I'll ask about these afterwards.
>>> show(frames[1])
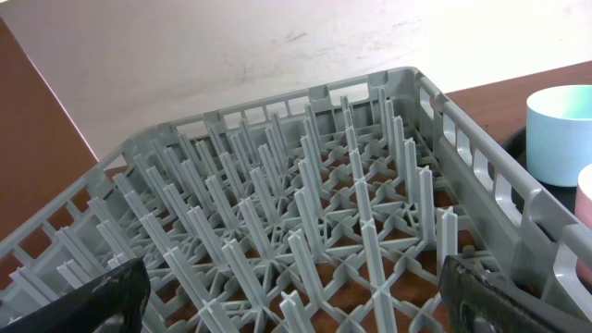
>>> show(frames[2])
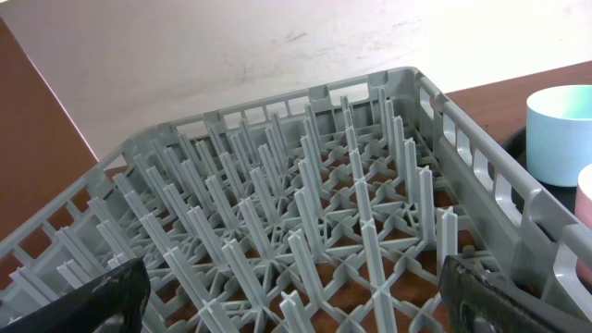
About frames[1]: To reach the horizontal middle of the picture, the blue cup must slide left.
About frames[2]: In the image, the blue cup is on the right.
